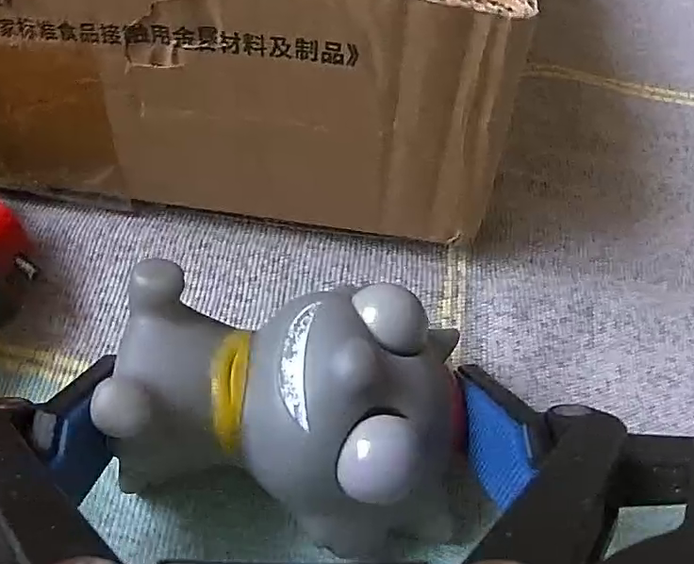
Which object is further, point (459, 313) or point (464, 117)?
point (459, 313)

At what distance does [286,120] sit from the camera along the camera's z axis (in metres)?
0.156

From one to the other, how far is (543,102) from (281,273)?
12.0cm

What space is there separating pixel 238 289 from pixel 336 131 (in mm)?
51

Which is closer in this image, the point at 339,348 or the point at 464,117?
the point at 339,348

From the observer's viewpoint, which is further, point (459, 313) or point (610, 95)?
point (610, 95)

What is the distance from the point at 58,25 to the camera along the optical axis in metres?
0.141

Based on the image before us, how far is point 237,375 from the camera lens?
0.371 feet

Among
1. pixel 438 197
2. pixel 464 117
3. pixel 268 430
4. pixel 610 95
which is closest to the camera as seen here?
pixel 268 430

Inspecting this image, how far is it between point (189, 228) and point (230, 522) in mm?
83

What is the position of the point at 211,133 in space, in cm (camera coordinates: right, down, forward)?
(-3.2, -3.5, 16.3)

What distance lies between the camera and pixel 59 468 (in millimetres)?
95

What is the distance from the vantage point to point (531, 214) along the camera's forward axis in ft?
0.672

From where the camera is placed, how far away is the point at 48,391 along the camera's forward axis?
0.159 m

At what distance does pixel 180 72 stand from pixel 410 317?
0.078 meters

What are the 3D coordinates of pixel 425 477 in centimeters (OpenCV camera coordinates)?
(1.3, 3.2, 11.2)

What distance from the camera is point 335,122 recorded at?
0.155m

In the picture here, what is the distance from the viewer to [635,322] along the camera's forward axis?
184 mm

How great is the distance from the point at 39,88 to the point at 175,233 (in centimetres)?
5.5

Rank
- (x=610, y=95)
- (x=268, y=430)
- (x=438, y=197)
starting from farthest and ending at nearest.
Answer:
1. (x=610, y=95)
2. (x=438, y=197)
3. (x=268, y=430)

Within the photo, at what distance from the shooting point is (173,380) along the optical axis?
0.111 meters

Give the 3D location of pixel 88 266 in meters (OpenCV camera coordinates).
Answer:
(-0.070, -0.003, 0.181)

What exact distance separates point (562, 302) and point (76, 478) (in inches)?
5.30
